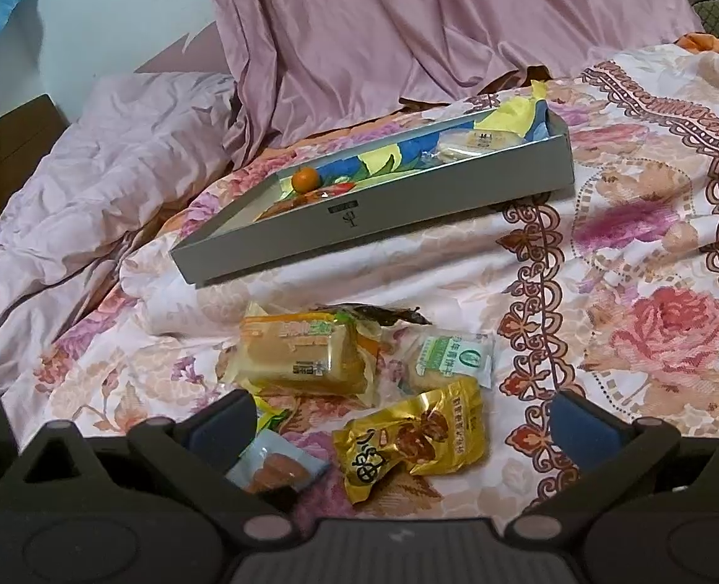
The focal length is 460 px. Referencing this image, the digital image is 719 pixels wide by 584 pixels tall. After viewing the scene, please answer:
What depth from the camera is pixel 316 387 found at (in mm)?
320

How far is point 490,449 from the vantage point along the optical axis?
0.241 m

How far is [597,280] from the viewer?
0.951 feet

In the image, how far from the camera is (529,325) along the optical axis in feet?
0.995

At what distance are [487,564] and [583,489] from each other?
2.4cm

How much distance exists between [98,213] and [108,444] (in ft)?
2.645

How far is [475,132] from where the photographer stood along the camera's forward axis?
1.270 feet

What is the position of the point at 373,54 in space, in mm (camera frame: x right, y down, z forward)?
(21, -541, 949)

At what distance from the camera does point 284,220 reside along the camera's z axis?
35.0 cm

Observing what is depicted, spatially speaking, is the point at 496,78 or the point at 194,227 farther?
the point at 496,78

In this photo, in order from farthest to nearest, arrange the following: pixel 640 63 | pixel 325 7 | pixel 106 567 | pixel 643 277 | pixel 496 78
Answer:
pixel 325 7
pixel 496 78
pixel 640 63
pixel 643 277
pixel 106 567

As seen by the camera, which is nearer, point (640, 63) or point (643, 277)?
point (643, 277)

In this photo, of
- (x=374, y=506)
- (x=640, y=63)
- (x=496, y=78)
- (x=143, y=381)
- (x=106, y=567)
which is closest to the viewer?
(x=106, y=567)

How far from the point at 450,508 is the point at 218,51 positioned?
148.1 centimetres

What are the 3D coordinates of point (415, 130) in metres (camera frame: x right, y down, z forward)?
(0.068, -0.203, 0.553)

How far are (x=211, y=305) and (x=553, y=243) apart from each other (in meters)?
0.307

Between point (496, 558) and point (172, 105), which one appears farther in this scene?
point (172, 105)

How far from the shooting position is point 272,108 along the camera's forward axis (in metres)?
1.054

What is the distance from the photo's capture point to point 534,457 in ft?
0.738

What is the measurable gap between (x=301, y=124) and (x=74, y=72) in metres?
1.186

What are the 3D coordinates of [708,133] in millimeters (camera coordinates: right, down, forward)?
(281, -130, 277)

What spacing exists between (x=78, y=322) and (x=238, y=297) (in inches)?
15.69

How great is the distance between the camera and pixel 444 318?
34.5 cm
